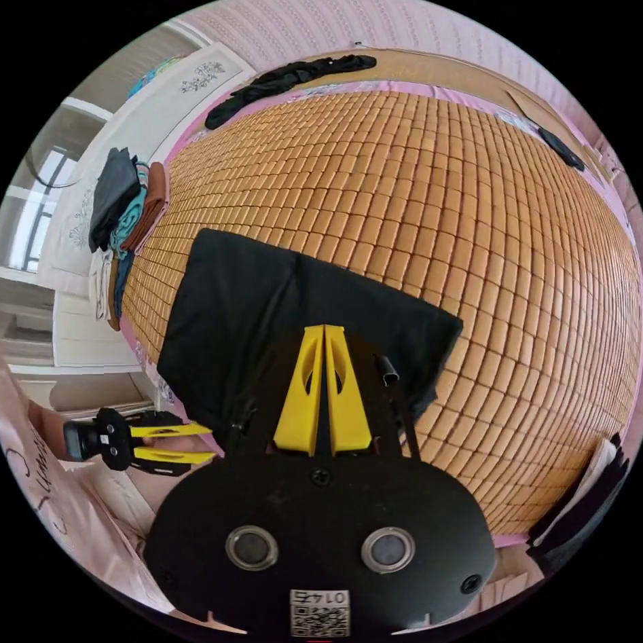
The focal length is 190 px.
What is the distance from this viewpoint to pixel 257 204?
297 mm

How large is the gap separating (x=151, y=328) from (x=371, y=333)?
54.0 centimetres

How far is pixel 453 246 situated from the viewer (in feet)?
0.62

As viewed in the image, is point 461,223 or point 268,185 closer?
point 461,223

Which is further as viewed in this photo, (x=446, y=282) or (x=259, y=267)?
(x=259, y=267)

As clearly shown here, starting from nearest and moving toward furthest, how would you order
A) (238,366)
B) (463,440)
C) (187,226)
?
1. (463,440)
2. (238,366)
3. (187,226)

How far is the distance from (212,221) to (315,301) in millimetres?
314

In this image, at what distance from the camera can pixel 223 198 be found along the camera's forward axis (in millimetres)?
336

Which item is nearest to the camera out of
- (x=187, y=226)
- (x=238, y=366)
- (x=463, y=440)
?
(x=463, y=440)

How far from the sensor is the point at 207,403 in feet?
0.92

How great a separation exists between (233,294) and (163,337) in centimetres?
26.5

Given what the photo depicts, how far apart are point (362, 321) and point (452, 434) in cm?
17.6

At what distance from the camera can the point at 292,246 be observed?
0.26 metres

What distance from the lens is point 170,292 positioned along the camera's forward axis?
0.36 metres

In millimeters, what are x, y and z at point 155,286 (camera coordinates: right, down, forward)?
(-457, -98, 399)

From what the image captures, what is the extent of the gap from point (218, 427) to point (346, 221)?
0.38 metres

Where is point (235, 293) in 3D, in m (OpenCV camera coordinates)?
(-0.133, -0.044, 0.278)

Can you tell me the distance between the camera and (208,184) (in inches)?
14.65

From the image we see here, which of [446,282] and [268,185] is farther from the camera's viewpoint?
[268,185]

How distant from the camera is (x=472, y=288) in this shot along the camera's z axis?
0.18 metres

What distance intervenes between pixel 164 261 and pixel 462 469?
737 millimetres

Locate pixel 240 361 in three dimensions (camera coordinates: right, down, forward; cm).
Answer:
(-12.2, 5.9, 26.5)

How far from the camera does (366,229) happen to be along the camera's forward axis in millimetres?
229
